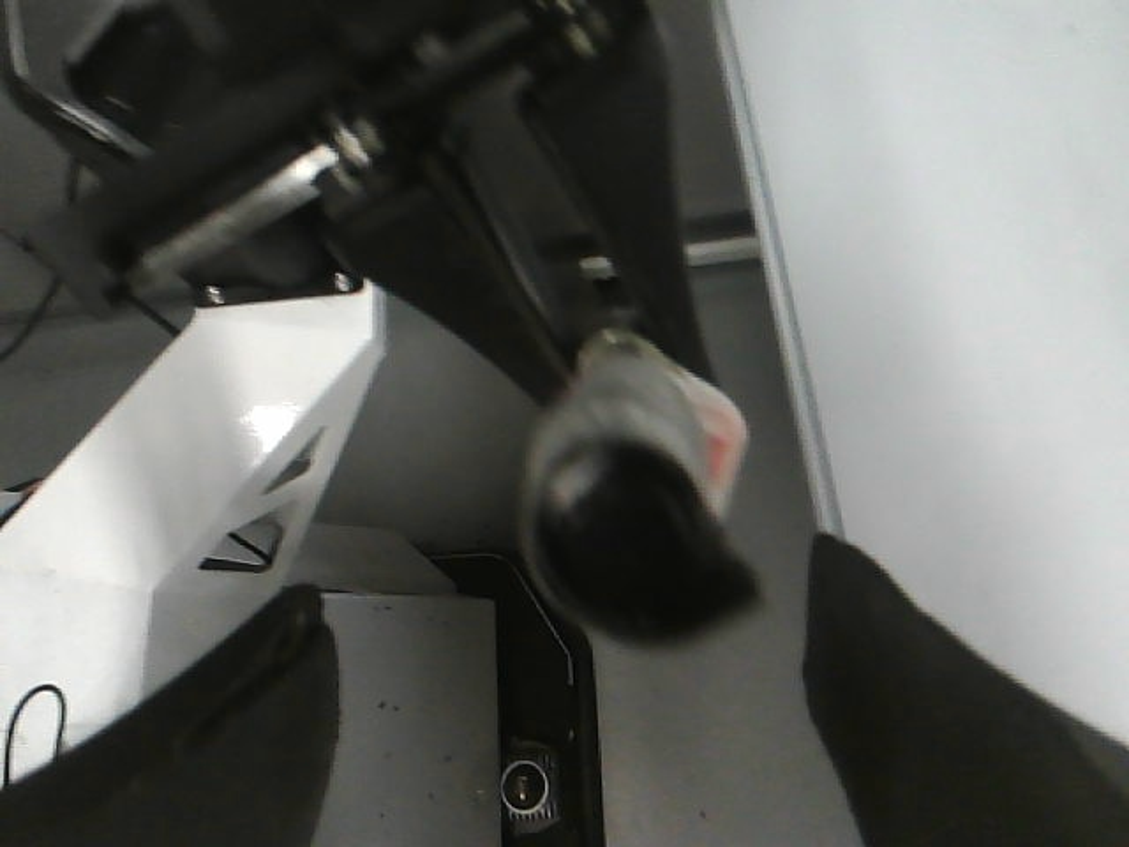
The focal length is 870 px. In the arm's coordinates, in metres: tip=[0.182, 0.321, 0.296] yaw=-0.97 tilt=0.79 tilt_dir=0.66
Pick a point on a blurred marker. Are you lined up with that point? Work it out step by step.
Blurred marker: at (637, 486)
Where the gripper would land if lowered vertically: (581, 641)
Error right in the picture ≈ 0.008 m
Error up in the picture ≈ 0.012 m
Picture right, in the arm's axes = (cos(yaw), sin(yaw)) = (cos(-0.97), sin(-0.97)) = (0.565, -0.825)
Picture up, in the arm's axes = (-sin(yaw), cos(yaw)) = (0.825, 0.565)
Move = error right × picture right + error up × picture up = 0.008 × (0.565, -0.825) + 0.012 × (0.825, 0.565) = (0.014, 0.000) m
New position = tip + move = (0.182, 0.321) + (0.014, 0.000) = (0.196, 0.321) m
Length of the move = √(0.014² + 0.000²) = 0.014 m
Lined up (within 0.02 m)? 0.014 < 0.02, so yes
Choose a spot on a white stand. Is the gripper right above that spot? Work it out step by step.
White stand: at (212, 442)
Where the gripper would land if lowered vertically: (581, 641)
Error right in the picture ≈ -0.226 m
Error up in the picture ≈ 0.172 m
Picture right, in the arm's axes = (cos(yaw), sin(yaw)) = (cos(-0.97), sin(-0.97)) = (0.565, -0.825)
Picture up, in the arm's axes = (-sin(yaw), cos(yaw)) = (0.825, 0.565)
Move = error right × picture right + error up × picture up = -0.226 × (0.565, -0.825) + 0.172 × (0.825, 0.565) = (0.014, 0.284) m
New position = tip + move = (0.182, 0.321) + (0.014, 0.284) = (0.196, 0.605) m
Length of the move = √(0.014² + 0.284²) = 0.284 m
Lined up (within 0.02 m)? 0.284 ≥ 0.02, so no
